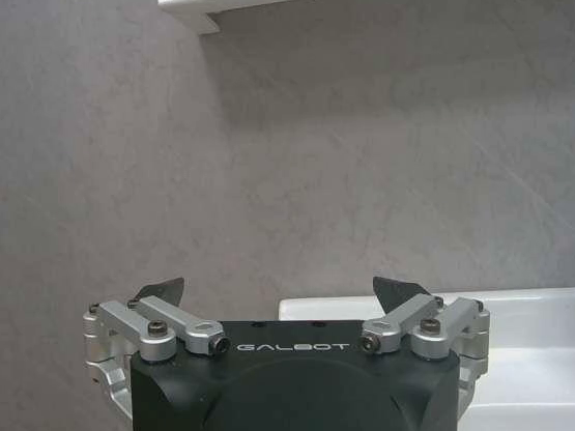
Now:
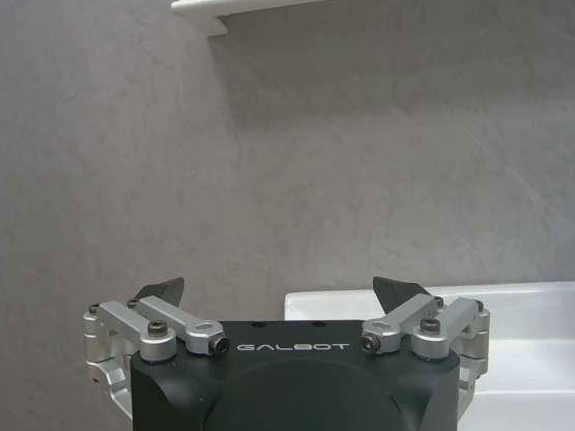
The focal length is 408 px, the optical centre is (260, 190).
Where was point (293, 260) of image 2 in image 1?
[288, 266]
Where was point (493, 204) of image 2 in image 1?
[494, 208]
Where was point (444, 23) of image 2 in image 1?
[444, 20]
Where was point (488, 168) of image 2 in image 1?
[489, 171]
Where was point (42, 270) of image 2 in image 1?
[30, 276]
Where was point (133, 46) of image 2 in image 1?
[122, 44]
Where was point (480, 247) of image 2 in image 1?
[480, 252]
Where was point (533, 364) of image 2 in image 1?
[535, 374]
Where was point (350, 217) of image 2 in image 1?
[346, 221]
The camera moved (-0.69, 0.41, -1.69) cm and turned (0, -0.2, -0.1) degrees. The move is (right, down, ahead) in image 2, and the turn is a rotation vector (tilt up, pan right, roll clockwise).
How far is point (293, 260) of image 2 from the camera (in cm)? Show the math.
In image 1: (288, 266)
Lens distortion: small
Without the rotation = (288, 266) rotated by (0, 0.2, 0.1) degrees = (289, 266)
Disparity in y = 266 − 260 = 6 px, too small to triangulate
Depth by eye ≈ 54.9 cm
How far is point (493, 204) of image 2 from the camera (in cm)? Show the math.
In image 1: (494, 208)
Lens distortion: small
Without the rotation = (494, 208) rotated by (0, 0.2, 0.1) degrees = (496, 208)
Disparity in y = 208 − 204 = 4 px, too small to triangulate
Depth by eye ≈ 49.7 cm
